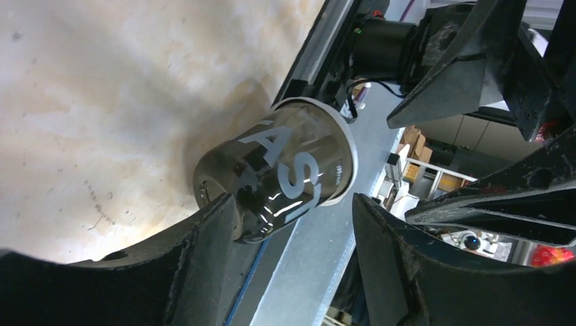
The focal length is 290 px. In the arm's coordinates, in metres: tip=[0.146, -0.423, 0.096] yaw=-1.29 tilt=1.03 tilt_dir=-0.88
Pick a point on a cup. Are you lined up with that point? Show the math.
Cup: at (285, 170)
Where the gripper would land if lowered straight down: (238, 179)
Error right in the picture ≈ 0.021 m
Error up in the picture ≈ 0.001 m
Picture right, in the arm's axes = (cos(yaw), sin(yaw)) = (cos(-1.29), sin(-1.29)) = (0.277, -0.961)
Picture up, in the arm's axes = (-sin(yaw), cos(yaw)) = (0.961, 0.277)
Move = error right × picture right + error up × picture up = 0.021 × (0.277, -0.961) + 0.001 × (0.961, 0.277) = (0.007, -0.020) m
Target = tip + move = (0.146, -0.423) + (0.007, -0.020) = (0.153, -0.443) m
Length of the move = √(0.007² + (-0.020)²) = 0.021 m
Lined up (within 0.02 m)? 0.021 ≥ 0.02, so no
